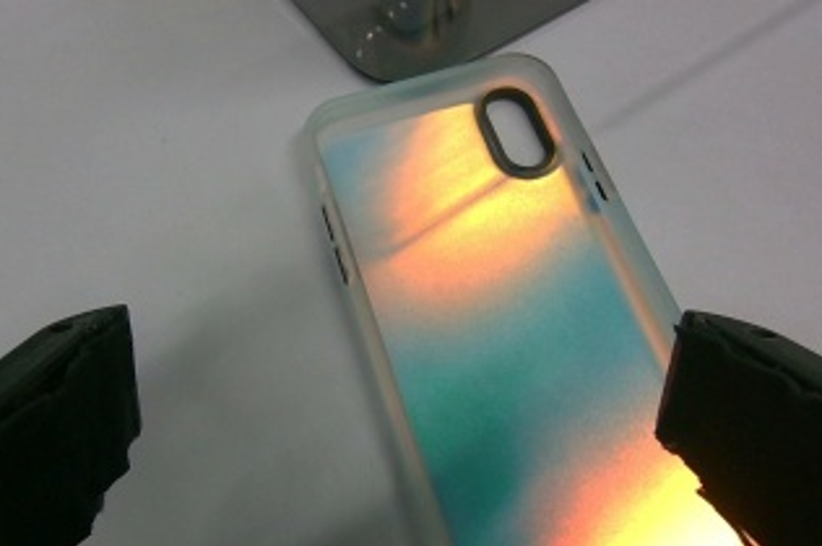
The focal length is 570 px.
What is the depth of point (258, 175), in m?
0.164
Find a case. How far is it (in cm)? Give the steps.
Pixel: (516, 310)
Edges: (380, 392), (673, 300)
Size in the image = √((673 - 380)² + (392 - 300)²) = 307 px
Physical size ≈ 8.0 cm
Depth = focal length × physical size / size in the image = 570 × 8.0 / 307 = 14.9 cm
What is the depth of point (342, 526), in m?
0.128
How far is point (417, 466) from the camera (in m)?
0.133
